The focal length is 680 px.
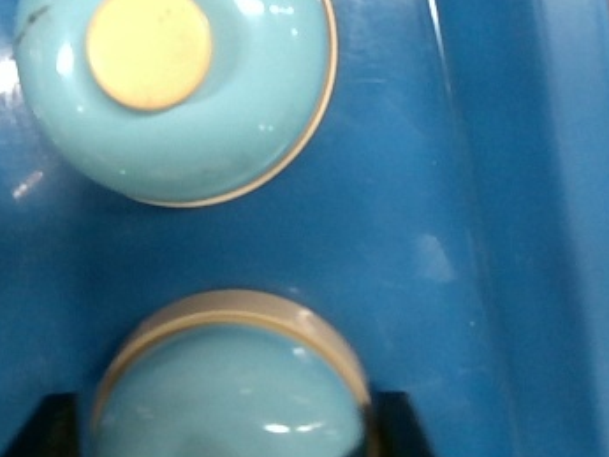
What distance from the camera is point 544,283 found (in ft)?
0.45

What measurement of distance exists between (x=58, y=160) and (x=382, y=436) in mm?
92

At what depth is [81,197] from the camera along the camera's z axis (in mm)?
152

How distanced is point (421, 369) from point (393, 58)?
7.2 cm

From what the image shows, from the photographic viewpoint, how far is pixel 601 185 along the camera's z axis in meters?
0.12

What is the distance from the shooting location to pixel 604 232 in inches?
4.87

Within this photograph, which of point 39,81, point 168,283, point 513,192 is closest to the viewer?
point 39,81

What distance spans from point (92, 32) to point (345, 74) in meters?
0.06

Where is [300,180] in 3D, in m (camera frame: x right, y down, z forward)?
(-0.001, -0.011, 0.152)

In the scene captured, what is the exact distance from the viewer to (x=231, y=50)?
0.11 meters

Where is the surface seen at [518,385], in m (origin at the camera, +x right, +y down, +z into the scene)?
(0.047, 0.035, 0.157)

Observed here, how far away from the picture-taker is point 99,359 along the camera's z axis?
16.1 centimetres

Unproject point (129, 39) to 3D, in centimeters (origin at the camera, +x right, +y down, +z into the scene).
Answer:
(-2.7, -2.9, 10.3)

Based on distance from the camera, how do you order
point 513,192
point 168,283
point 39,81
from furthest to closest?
point 168,283 → point 513,192 → point 39,81

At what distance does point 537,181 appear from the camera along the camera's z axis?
12.7cm

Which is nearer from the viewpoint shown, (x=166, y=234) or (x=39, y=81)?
(x=39, y=81)

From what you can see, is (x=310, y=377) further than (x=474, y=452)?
No

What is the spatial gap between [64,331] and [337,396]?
0.219 feet

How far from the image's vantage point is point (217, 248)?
6.13 inches

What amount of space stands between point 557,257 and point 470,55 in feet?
0.14

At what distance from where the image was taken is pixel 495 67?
13.0cm

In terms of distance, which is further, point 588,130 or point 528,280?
point 528,280

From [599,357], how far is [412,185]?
0.166 ft
